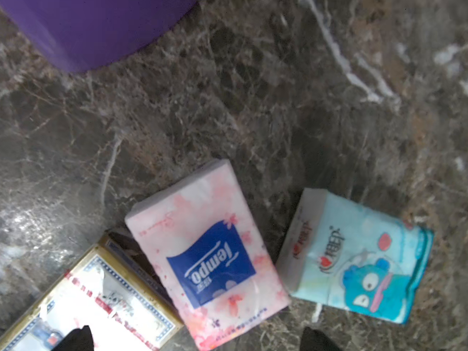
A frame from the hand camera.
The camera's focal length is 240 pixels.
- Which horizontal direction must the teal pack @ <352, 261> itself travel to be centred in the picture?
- left
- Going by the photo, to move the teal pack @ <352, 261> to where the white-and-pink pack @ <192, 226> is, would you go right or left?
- left
